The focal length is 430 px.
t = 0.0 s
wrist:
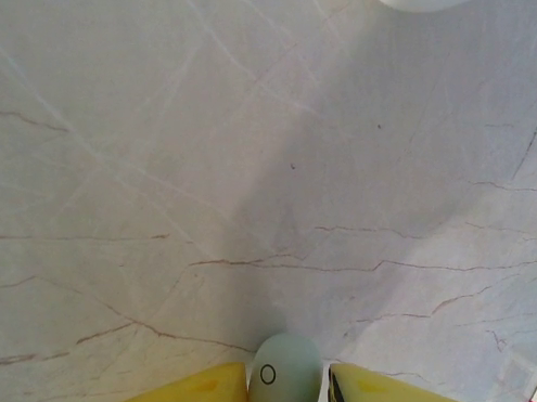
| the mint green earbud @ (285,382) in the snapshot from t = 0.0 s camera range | 8.5 cm |
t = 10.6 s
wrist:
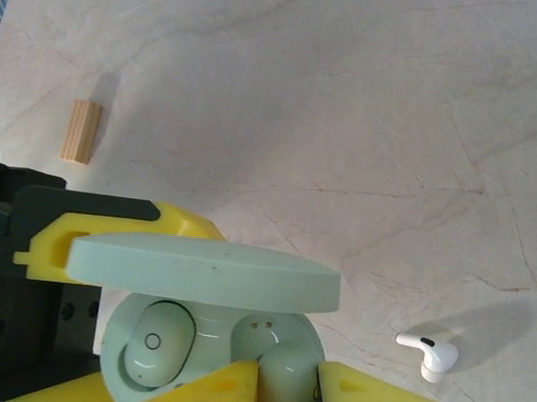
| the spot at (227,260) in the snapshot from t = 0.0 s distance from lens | 8.4 cm |
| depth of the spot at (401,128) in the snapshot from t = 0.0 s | 9.6 cm |
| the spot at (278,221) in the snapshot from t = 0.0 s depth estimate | 8.7 cm |
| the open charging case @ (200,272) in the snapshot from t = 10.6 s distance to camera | 7.5 cm |
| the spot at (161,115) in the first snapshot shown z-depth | 6.9 cm |
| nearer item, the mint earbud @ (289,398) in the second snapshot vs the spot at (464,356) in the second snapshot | the mint earbud @ (289,398) in the second snapshot |
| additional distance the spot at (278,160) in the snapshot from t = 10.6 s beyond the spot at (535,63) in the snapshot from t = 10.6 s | 7.5 cm |
